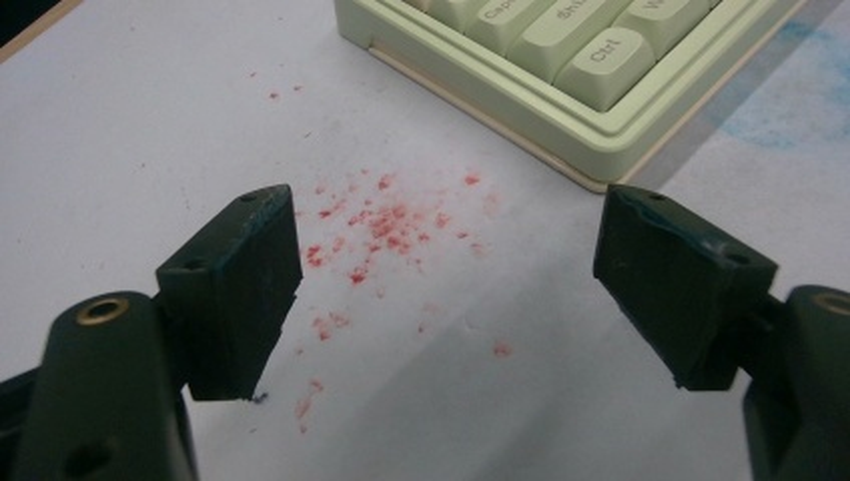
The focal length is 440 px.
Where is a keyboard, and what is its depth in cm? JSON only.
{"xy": [586, 75], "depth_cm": 11.8}
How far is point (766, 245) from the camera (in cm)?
11.3
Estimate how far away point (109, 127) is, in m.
0.228
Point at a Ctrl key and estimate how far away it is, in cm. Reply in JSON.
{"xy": [614, 59], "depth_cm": 11.7}
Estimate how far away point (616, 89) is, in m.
0.118
